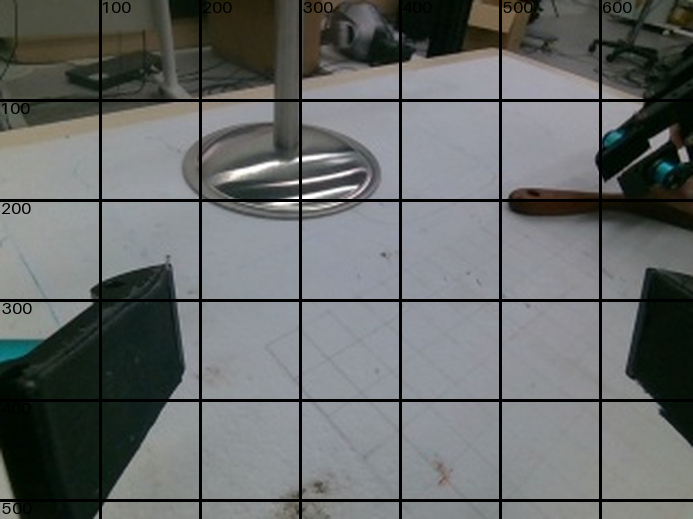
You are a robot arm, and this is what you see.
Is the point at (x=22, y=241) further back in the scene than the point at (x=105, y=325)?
yep
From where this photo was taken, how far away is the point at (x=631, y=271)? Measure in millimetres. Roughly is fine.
Approximately 307mm.
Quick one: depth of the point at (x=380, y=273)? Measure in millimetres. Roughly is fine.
It's 280mm away.
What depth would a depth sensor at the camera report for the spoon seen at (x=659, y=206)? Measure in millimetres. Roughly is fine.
Depth: 356mm.
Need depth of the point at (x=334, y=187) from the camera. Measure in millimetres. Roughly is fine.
344mm.
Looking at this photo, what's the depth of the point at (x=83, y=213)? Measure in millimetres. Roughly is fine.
The camera is 297mm from the point at (x=83, y=213).
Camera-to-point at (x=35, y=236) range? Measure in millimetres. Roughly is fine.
Approximately 275mm.
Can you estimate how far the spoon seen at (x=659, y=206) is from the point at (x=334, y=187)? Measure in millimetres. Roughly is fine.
Roughly 252mm in a straight line.
